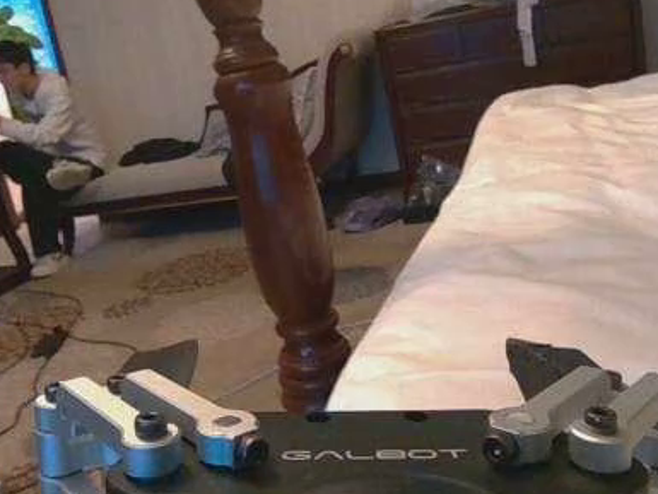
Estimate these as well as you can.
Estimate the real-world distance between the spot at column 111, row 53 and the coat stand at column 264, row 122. 375.6 cm
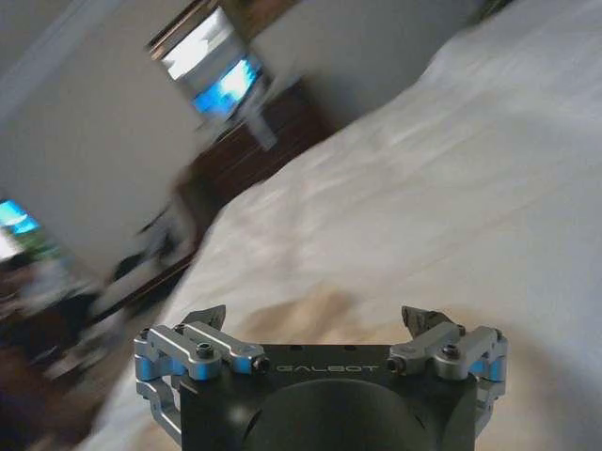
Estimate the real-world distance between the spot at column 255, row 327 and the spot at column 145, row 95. 348.3 cm
